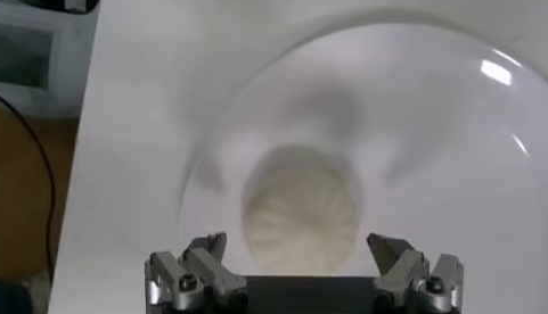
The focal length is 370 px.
<question>Estimate, in the real 3D scene, the distance from the plate at x=459, y=147 to the spot at x=307, y=207.</question>
<answer>About 13 cm.</answer>
<question>Estimate, in the real 3D scene, the distance from the spot at x=182, y=85 to the spot at x=493, y=138.</question>
<answer>About 24 cm.</answer>
<question>Estimate, in the real 3D scene, the distance from the spot at x=320, y=163 to the spot at x=440, y=200.</question>
<answer>About 10 cm.</answer>
<question>Estimate, in the real 3D scene, the distance from the spot at x=333, y=123 to the spot at x=337, y=73.</question>
<answer>About 4 cm.</answer>
<question>Guess how far the plate at x=459, y=147 is from the lens.</question>
<answer>About 28 cm.</answer>
<question>Estimate depth: the spot at x=333, y=123.</question>
<answer>About 28 cm.</answer>
